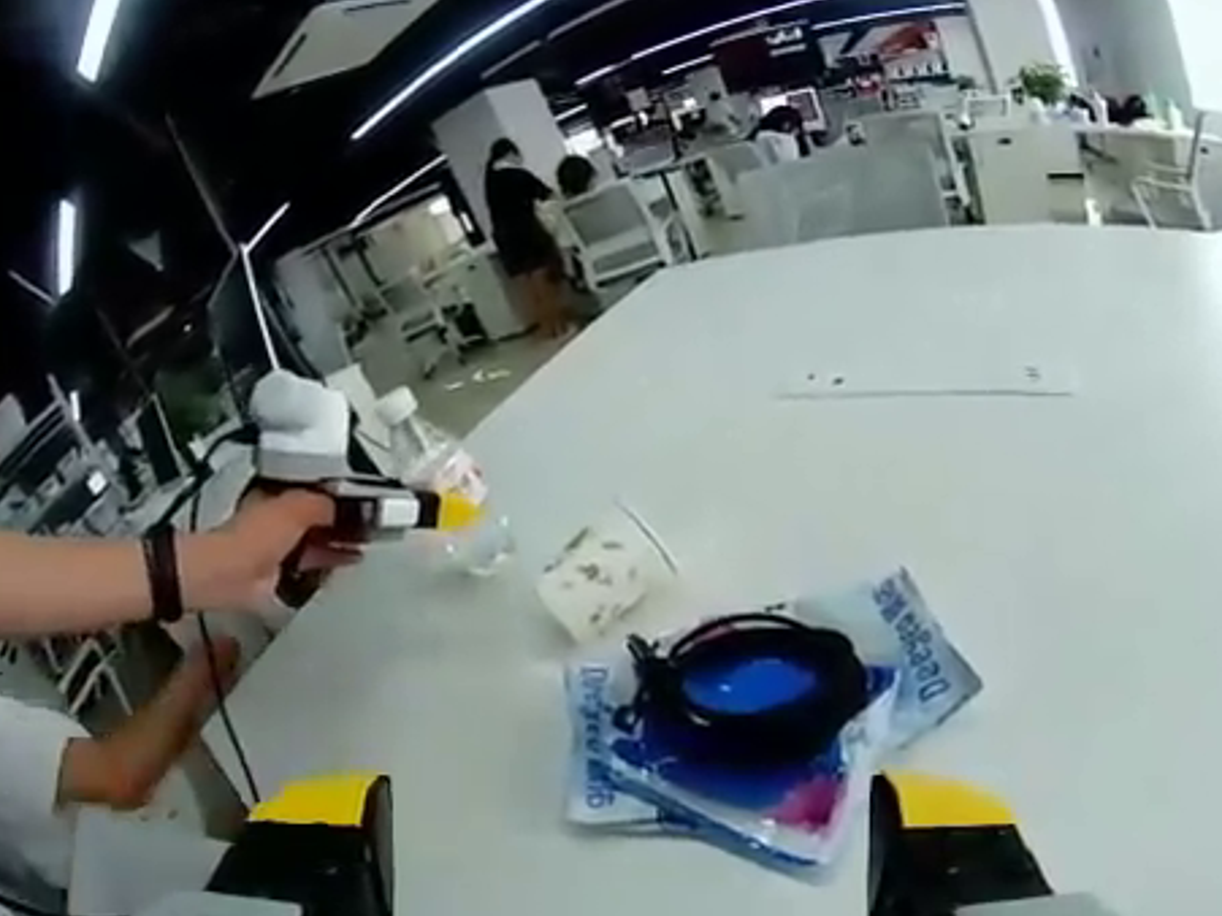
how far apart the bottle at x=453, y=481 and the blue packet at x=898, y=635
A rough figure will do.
34 centimetres.

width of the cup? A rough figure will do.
8 centimetres.

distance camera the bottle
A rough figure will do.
45 centimetres.

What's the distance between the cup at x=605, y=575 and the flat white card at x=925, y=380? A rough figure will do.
36 centimetres.

